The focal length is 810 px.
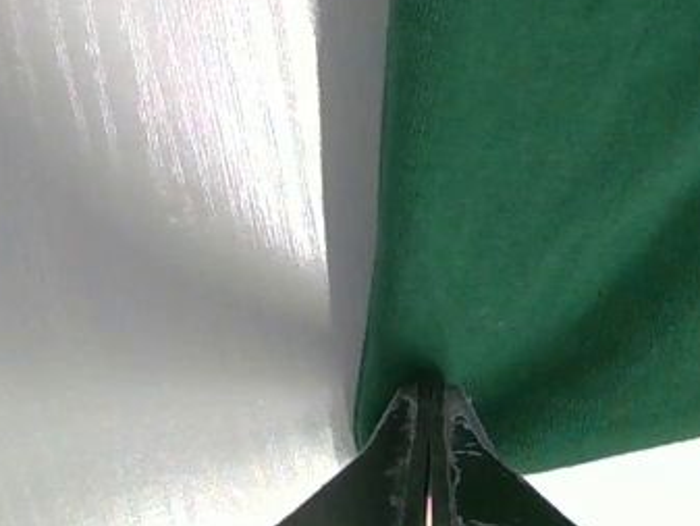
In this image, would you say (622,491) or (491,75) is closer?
(491,75)

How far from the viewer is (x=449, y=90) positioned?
12.5cm

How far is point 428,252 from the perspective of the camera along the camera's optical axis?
5.29 inches

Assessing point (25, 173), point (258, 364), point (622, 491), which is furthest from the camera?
point (622, 491)

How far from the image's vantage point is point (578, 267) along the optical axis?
0.15 metres

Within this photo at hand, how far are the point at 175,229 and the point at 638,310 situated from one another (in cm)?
8.9

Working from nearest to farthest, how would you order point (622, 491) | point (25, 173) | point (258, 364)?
point (25, 173) → point (258, 364) → point (622, 491)

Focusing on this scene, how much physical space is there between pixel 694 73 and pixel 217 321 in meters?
0.09

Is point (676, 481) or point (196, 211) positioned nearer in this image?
point (196, 211)

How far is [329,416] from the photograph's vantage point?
0.14 meters

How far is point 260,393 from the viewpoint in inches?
5.37

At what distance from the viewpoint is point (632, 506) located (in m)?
0.19

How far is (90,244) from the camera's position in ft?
0.39

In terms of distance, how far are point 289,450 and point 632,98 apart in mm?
85

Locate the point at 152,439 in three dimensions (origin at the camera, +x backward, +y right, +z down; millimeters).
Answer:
(-132, -32, 28)

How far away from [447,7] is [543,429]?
0.273 feet

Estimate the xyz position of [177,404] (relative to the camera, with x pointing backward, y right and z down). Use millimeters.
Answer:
(-132, -28, 22)

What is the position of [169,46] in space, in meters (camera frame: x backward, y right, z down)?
(-0.113, -0.024, -0.029)

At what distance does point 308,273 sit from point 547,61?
0.169 feet

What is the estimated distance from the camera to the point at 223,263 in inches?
4.96

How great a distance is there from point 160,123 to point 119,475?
57 millimetres

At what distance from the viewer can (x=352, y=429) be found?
0.479ft
